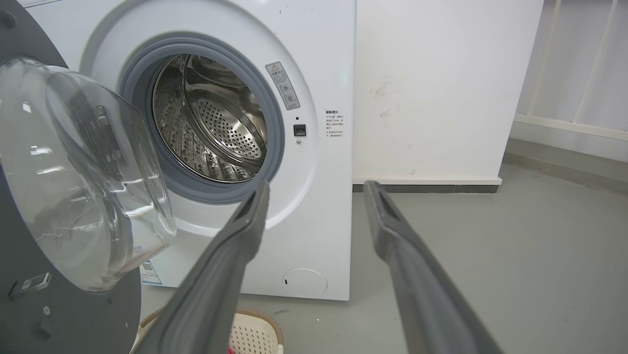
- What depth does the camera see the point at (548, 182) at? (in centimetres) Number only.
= 113.8
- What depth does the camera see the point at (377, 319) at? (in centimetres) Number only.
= 61.8
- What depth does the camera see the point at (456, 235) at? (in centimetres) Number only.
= 86.2
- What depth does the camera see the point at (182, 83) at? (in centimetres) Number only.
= 81.7
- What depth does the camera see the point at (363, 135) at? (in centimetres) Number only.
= 103.7
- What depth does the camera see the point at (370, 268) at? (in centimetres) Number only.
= 76.3
